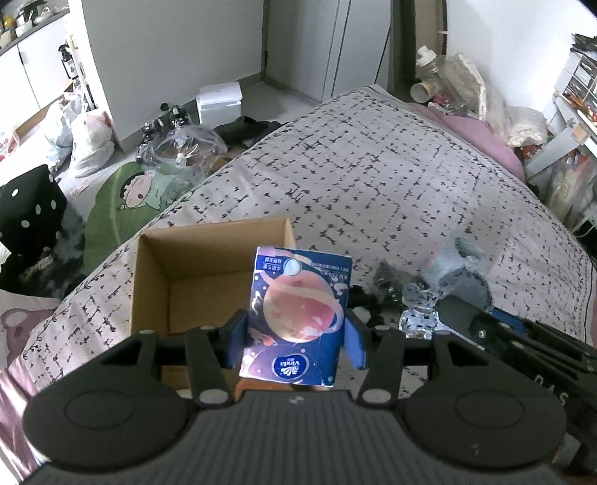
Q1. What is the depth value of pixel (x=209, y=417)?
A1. around 5 centimeters

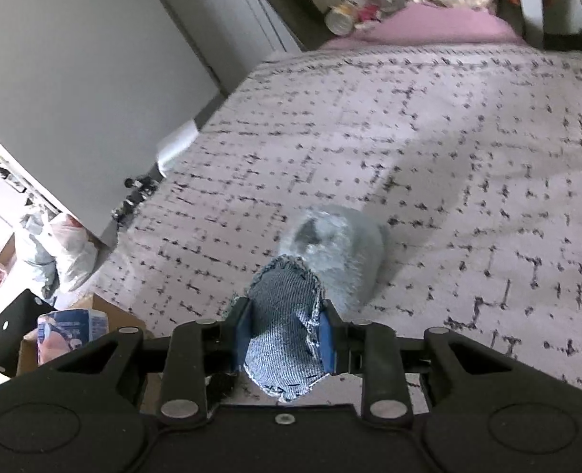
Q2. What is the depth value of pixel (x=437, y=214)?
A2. around 31 centimeters

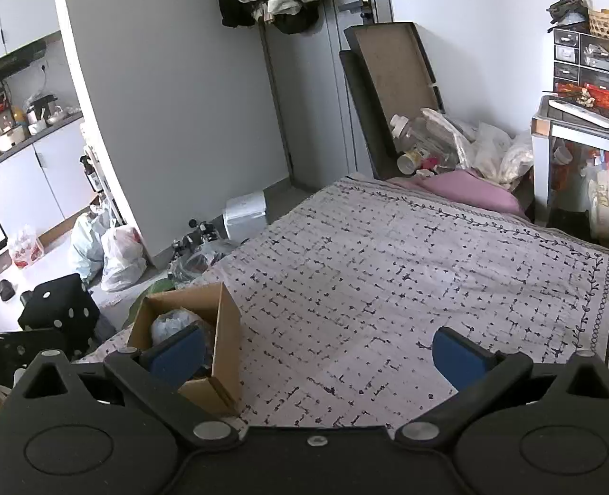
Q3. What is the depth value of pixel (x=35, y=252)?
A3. around 198 centimeters

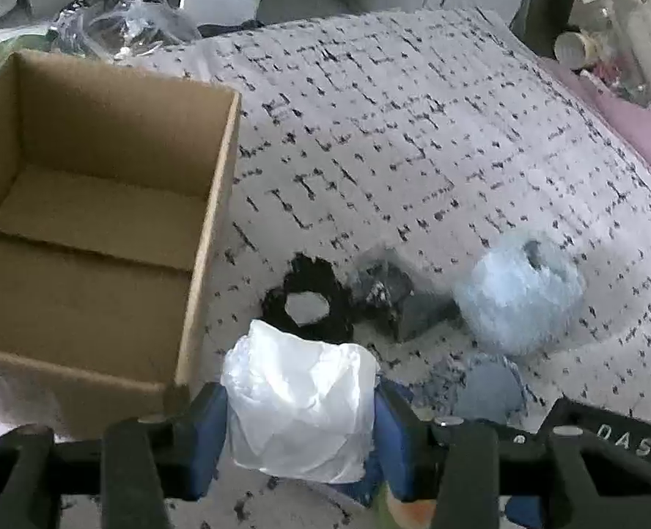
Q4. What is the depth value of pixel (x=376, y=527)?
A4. around 27 centimeters

